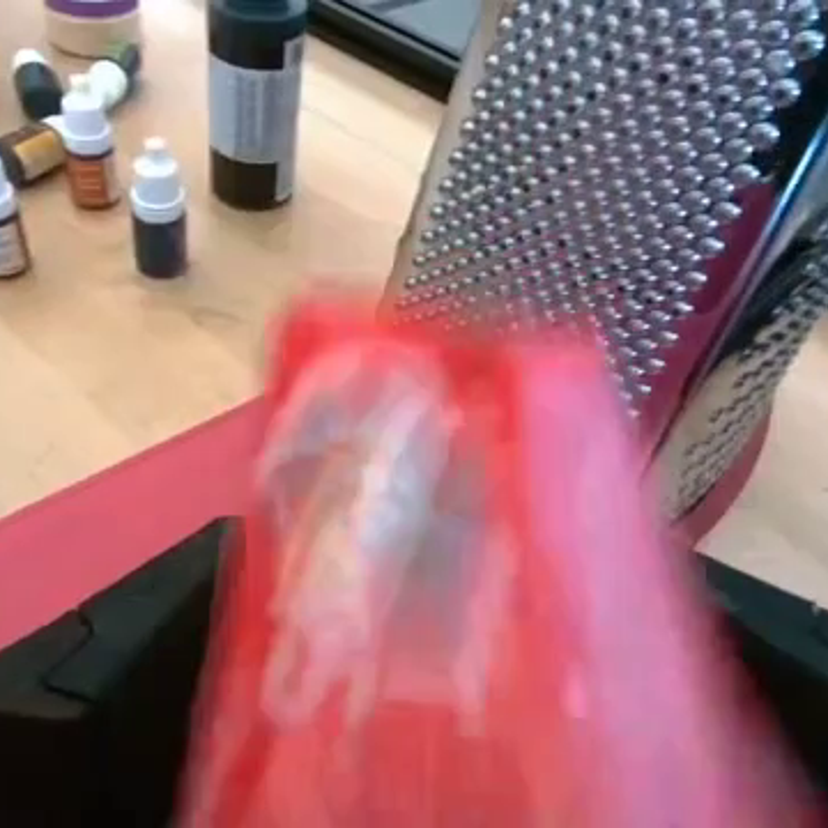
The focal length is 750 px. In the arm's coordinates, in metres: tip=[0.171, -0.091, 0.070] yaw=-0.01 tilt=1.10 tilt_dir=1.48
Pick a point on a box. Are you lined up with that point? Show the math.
Box: pixel (295, 578)
Going straight down, the gripper lands at: (413, 544)
Offset right in the image ≈ -0.019 m
Offset up in the image ≈ -0.020 m
Image right, in the arm's axes = (cos(yaw), sin(yaw)) = (cos(-0.01), sin(-0.01)) = (1.000, -0.010)
Image up, in the arm's axes = (-sin(yaw), cos(yaw)) = (0.010, 1.000)
Move = offset right · image right + offset up · image up = -0.019 · (1.000, -0.010) + (-0.020) · (0.010, 1.000) = (-0.019, -0.020) m
Target = tip + move = (0.171, -0.091) + (-0.019, -0.020) = (0.152, -0.111) m
Length of the move = √((-0.019)² + (-0.020)²) = 0.028 m
Lined up (within 0.02 m)? 0.028 ≥ 0.02, so no
